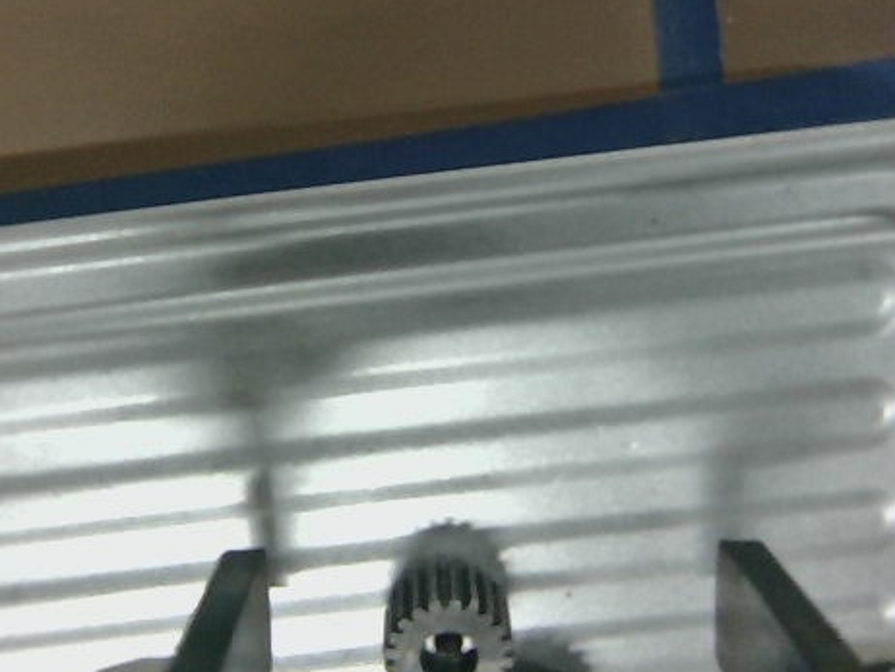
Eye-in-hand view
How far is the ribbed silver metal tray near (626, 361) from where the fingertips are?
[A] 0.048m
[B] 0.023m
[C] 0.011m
A
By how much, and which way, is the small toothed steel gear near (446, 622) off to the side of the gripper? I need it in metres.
Left: 0.008m
